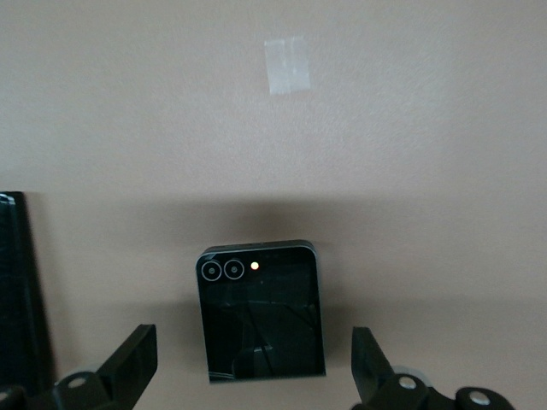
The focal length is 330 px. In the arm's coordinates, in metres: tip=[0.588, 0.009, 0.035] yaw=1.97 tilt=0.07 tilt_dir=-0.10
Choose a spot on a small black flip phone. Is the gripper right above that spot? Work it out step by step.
Small black flip phone: at (261, 312)
Spot straight below the gripper: (259, 313)
Error right in the image ≈ 0.002 m
Error up in the image ≈ 0.001 m
Image right, in the arm's axes = (cos(yaw), sin(yaw)) = (cos(1.97), sin(1.97)) = (-0.389, 0.921)
Image up, in the arm's axes = (-sin(yaw), cos(yaw)) = (-0.921, -0.389)
Move = error right × image right + error up × image up = 0.002 × (-0.389, 0.921) + 0.001 × (-0.921, -0.389) = (-0.002, 0.001) m
New position = tip + move = (0.588, 0.009) + (-0.002, 0.001) = (0.586, 0.010) m
Length of the move = √((-0.002)² + 0.001²) = 0.002 m
Lined up (within 0.02 m)? 0.002 < 0.02, so yes
